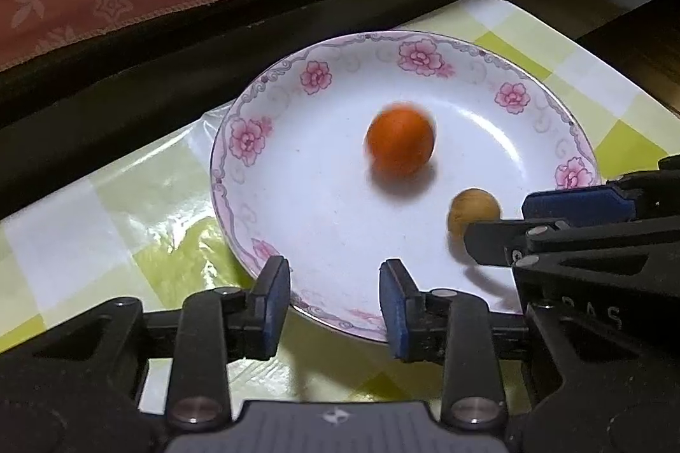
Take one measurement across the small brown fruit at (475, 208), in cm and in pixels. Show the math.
True span: about 2.5 cm
Endpoints: (447, 228), (493, 196)
Span in pixels = sqrt((493 - 447)^2 + (228 - 196)^2) = 56 px
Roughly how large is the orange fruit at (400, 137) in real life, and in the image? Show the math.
True span: about 3.5 cm
Endpoints: (400, 105), (400, 177)
Span in pixels = 177 - 105 = 72 px
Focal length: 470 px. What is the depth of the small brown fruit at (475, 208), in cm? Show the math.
Depth = focal length * true span / span in pixels = 470 * 2.5 / 56 = 21.0 cm
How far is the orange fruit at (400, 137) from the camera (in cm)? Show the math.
Depth = focal length * true span / span in pixels = 470 * 3.5 / 72 = 22.8 cm
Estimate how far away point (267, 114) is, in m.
0.248
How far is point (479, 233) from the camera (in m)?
0.181
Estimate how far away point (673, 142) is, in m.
0.261
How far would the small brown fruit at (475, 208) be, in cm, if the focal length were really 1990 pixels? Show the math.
Depth = focal length * true span / span in pixels = 1990 * 2.5 / 56 = 88.8 cm
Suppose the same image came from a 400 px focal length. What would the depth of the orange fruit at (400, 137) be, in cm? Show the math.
Depth = focal length * true span / span in pixels = 400 * 3.5 / 72 = 19.4 cm
